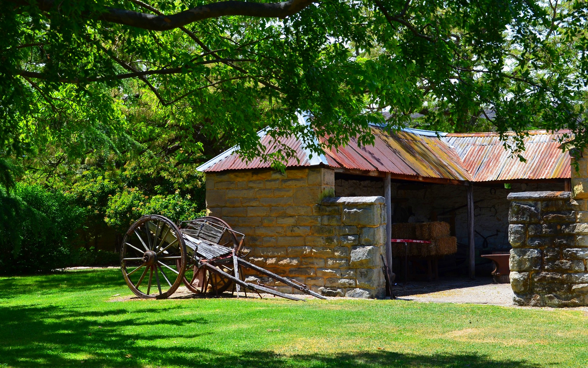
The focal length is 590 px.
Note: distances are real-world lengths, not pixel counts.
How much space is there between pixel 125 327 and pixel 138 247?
14913 millimetres

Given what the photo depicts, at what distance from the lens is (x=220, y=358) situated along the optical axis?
220 inches

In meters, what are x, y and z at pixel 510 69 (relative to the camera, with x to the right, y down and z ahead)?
(7.64, -4.03, 20.97)

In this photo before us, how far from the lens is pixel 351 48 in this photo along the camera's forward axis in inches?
865

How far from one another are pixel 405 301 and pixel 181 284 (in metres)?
5.23

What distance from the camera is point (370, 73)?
6.37 metres

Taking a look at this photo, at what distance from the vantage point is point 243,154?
26.9 ft

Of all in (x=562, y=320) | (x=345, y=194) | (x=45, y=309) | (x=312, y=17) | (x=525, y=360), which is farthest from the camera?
(x=345, y=194)

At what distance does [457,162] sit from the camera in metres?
15.3

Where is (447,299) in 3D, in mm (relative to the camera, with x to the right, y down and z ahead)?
(2781, 2090, 10727)

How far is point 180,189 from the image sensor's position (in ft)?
66.2

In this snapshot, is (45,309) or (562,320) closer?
(562,320)

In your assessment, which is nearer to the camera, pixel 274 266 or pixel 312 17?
pixel 312 17

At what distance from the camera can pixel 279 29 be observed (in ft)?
27.1

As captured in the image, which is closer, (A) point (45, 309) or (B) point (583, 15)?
(B) point (583, 15)

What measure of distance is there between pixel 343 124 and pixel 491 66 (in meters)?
1.90

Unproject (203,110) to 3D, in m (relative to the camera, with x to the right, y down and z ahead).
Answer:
(-1.17, -0.94, 7.64)

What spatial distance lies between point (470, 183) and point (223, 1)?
417 inches

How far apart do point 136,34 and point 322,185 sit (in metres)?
5.46

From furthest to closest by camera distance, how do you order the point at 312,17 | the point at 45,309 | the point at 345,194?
the point at 345,194, the point at 45,309, the point at 312,17

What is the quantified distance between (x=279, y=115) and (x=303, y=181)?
3.62 meters

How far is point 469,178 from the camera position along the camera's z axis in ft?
47.5

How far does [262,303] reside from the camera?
9297mm
